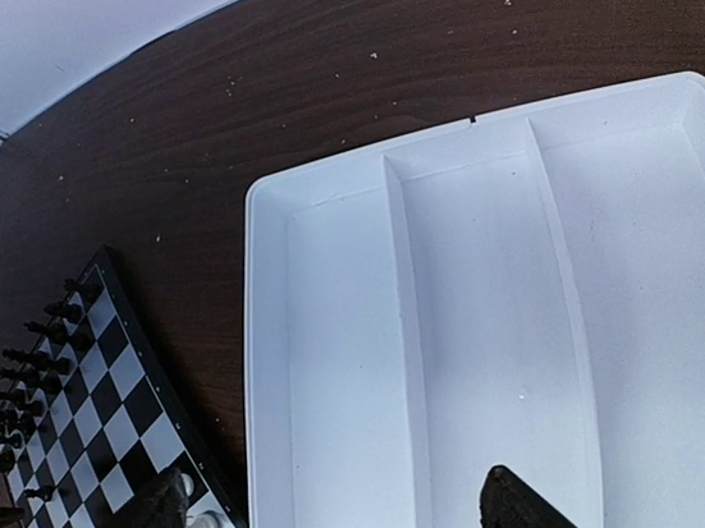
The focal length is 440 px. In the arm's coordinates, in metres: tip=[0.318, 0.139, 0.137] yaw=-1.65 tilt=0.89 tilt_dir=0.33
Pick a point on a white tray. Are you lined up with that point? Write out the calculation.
White tray: pixel (495, 289)
Where the gripper would land if it went straight down: (443, 457)
Error right in the picture: about 0.033 m
Error up in the picture: about 0.082 m
Picture right, in the arm's axes = (cos(yaw), sin(yaw)) = (cos(-1.65), sin(-1.65)) = (-0.079, -0.997)
Picture up, in the arm's axes = (-sin(yaw), cos(yaw)) = (0.997, -0.079)
Move = error right * picture right + error up * picture up = 0.033 * (-0.079, -0.997) + 0.082 * (0.997, -0.079) = (0.079, -0.039) m
New position = tip + move = (0.318, 0.139) + (0.079, -0.039) = (0.397, 0.100) m
Distance to move = sqrt(0.079^2 + (-0.039)^2) = 0.088 m
Lined up (within 0.02 m)? 0.088 >= 0.02, so no
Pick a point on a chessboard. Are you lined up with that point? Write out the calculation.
Chessboard: pixel (114, 426)
Where the gripper would land if it went straight down: (443, 457)
Error right in the picture: about -0.232 m
Error up in the picture: about 0.011 m
Picture right, in the arm's axes = (cos(yaw), sin(yaw)) = (cos(-1.65), sin(-1.65)) = (-0.079, -0.997)
Picture up, in the arm's axes = (-sin(yaw), cos(yaw)) = (0.997, -0.079)
Move = error right * picture right + error up * picture up = -0.232 * (-0.079, -0.997) + 0.011 * (0.997, -0.079) = (0.029, 0.230) m
New position = tip + move = (0.318, 0.139) + (0.029, 0.230) = (0.347, 0.369) m
Distance to move = sqrt(0.029^2 + 0.230^2) = 0.232 m
Lined up (within 0.02 m)? 0.232 >= 0.02, so no
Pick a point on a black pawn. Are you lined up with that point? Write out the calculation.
Black pawn: pixel (63, 311)
Where the gripper would land if it went straight down: (443, 457)
Error right in the picture: about -0.300 m
Error up in the picture: about 0.103 m
Picture right, in the arm's axes = (cos(yaw), sin(yaw)) = (cos(-1.65), sin(-1.65)) = (-0.079, -0.997)
Picture up, in the arm's axes = (-sin(yaw), cos(yaw)) = (0.997, -0.079)
Move = error right * picture right + error up * picture up = -0.300 * (-0.079, -0.997) + 0.103 * (0.997, -0.079) = (0.126, 0.291) m
New position = tip + move = (0.318, 0.139) + (0.126, 0.291) = (0.444, 0.430) m
Distance to move = sqrt(0.126^2 + 0.291^2) = 0.317 m
Lined up (within 0.02 m)? 0.317 >= 0.02, so no
